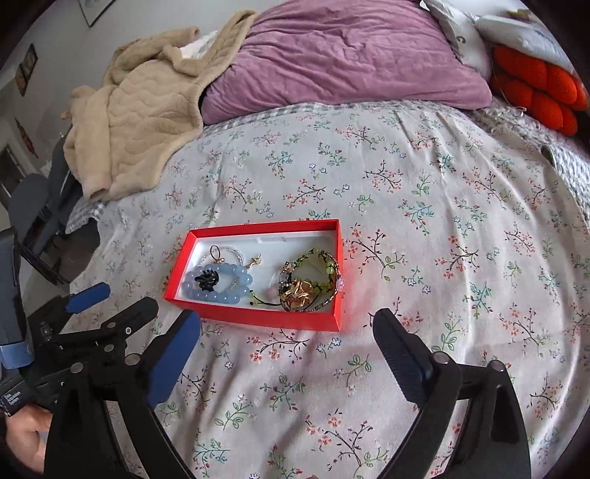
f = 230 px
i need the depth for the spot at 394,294 20.6 cm
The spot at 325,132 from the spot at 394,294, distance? 28.4 cm
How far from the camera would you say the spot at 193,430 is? 16.8 cm
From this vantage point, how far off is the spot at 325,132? 34.5 cm
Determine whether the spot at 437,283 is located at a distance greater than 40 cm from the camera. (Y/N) N
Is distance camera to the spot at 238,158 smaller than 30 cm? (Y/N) N
